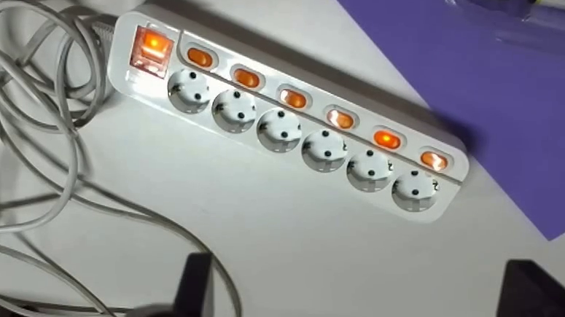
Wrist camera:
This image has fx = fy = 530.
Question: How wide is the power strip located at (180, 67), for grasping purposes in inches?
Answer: The power strip located at (180, 67) is approximately 3.0 in in width.

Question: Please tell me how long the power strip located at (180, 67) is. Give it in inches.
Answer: The overall length of the power strip located at (180, 67) works out to 12.4 in.

